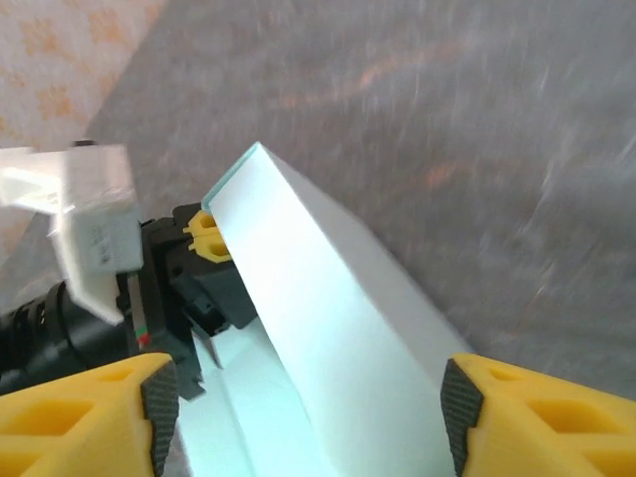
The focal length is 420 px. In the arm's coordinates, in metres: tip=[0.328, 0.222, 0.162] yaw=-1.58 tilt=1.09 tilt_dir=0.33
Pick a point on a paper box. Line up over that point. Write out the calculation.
Paper box: at (325, 317)
Spot straight below the gripper: (376, 392)
Error right in the image ≈ -0.015 m
Error up in the image ≈ 0.024 m
Image right, in the arm's axes = (cos(yaw), sin(yaw)) = (cos(-1.58), sin(-1.58)) = (-0.009, -1.000)
Image up, in the arm's axes = (-sin(yaw), cos(yaw)) = (1.000, -0.009)
Move = error right × image right + error up × image up = -0.015 × (-0.009, -1.000) + 0.024 × (1.000, -0.009) = (0.024, 0.015) m
Target = tip + move = (0.328, 0.222) + (0.024, 0.015) = (0.352, 0.237) m
Length of the move = √(0.024² + 0.015²) = 0.028 m
Lined up to begin with (within 0.02 m)? 0.028 ≥ 0.02, so no
